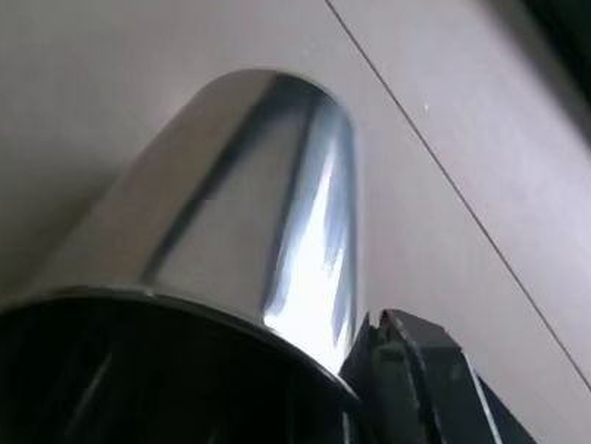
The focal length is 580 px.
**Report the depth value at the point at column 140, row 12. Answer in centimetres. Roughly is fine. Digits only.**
16

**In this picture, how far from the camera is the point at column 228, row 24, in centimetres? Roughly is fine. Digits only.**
19

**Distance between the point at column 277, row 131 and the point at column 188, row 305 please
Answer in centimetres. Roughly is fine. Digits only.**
5

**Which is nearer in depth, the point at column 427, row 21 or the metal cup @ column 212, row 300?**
metal cup @ column 212, row 300

